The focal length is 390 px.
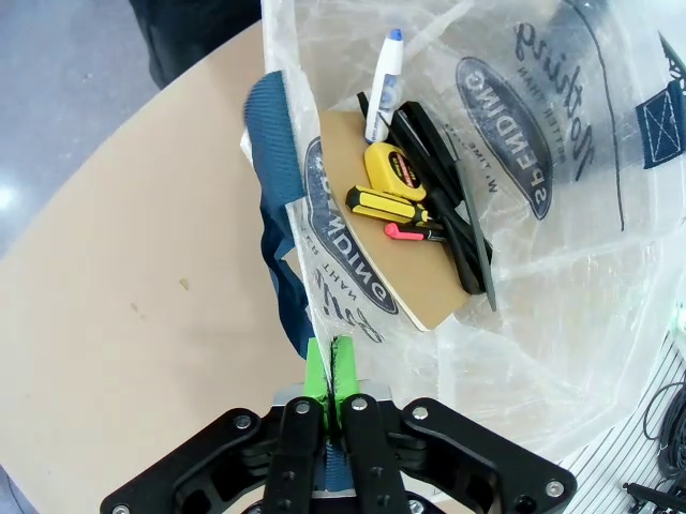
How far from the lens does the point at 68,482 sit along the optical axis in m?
0.31

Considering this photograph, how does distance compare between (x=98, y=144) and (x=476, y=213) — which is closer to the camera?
(x=476, y=213)

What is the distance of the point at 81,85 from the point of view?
1.28 metres

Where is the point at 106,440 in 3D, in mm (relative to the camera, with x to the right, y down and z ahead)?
(-248, 188, 324)

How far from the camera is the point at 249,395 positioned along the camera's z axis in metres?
0.35

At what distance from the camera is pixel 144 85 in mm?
1313

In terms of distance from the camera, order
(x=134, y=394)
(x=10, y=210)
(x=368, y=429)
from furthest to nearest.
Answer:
1. (x=10, y=210)
2. (x=134, y=394)
3. (x=368, y=429)

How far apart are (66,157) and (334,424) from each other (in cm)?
165.0

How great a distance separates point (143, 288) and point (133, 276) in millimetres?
16

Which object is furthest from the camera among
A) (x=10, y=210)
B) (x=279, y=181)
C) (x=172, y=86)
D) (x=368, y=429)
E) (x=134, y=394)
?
(x=10, y=210)

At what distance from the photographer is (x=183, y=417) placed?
33.8 centimetres

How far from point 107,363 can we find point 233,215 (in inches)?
7.93

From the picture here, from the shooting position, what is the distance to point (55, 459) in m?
0.31

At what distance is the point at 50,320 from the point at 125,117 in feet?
4.14

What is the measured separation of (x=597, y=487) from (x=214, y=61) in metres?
0.89

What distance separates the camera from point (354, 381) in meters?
0.12

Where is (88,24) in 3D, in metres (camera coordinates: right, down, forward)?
(-1.223, -1.146, 1.320)

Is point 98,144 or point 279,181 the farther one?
point 98,144

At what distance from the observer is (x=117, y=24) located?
4.384 feet

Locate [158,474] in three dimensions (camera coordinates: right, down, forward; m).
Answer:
(-0.044, 0.051, 0.076)

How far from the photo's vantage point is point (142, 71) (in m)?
1.32

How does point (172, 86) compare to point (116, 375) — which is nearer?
point (116, 375)

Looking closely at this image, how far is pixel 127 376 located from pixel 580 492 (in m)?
0.71
